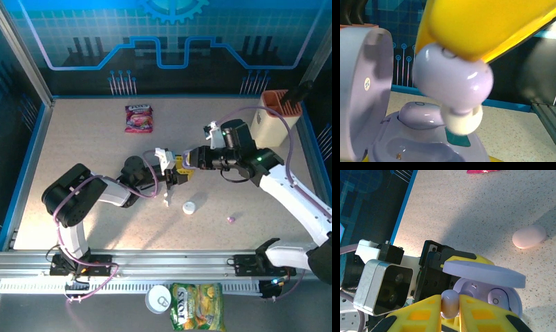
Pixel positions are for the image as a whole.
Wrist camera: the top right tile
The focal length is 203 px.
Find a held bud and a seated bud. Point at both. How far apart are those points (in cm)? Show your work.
Held bud: pixel (451, 78), depth ≈ 4.7 cm
Seated bud: pixel (419, 115), depth ≈ 8.3 cm
Difference across the image ≈ 1.5 cm
Depth difference = 8.3 - 4.7 = 3.6 cm
Distance = √(difference across the image² + depth difference²) = √(1.5² + 3.6²) = 3.9 cm
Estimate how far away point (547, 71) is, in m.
0.581
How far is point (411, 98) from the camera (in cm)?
58.7
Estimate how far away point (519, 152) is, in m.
0.394
